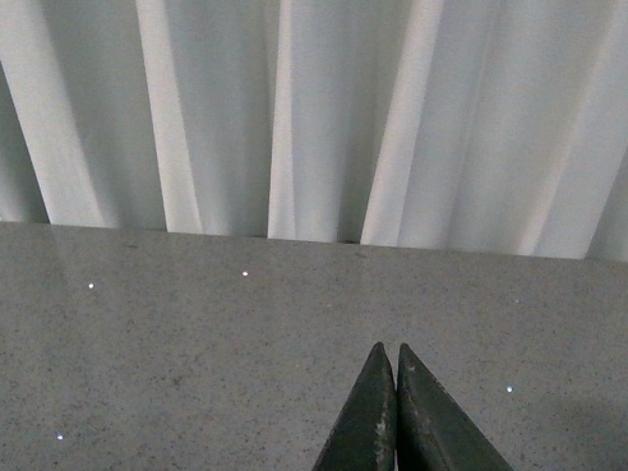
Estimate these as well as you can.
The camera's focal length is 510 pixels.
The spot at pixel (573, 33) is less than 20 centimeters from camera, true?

no

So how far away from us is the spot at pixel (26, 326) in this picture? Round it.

roughly 51 centimeters

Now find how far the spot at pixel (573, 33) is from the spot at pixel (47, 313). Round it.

roughly 61 centimeters

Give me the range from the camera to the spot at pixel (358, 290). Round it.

roughly 57 centimeters

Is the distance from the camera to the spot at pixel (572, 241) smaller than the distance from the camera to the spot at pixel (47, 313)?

no

